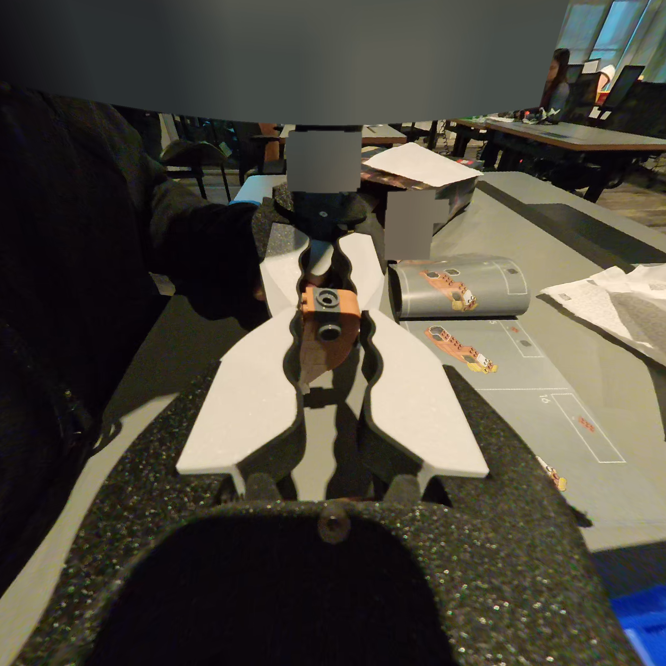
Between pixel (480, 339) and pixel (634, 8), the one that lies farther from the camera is pixel (634, 8).
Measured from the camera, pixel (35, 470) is 16.5 cm away.
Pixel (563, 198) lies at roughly 61.2 cm from the camera.
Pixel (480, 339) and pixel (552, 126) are 331.5 cm apart.
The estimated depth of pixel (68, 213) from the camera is 19.2 cm.
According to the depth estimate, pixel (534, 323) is 29.5 cm from the camera.
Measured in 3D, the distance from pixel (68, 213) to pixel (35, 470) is 16.5 cm.
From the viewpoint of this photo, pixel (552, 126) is 242.4 cm away.
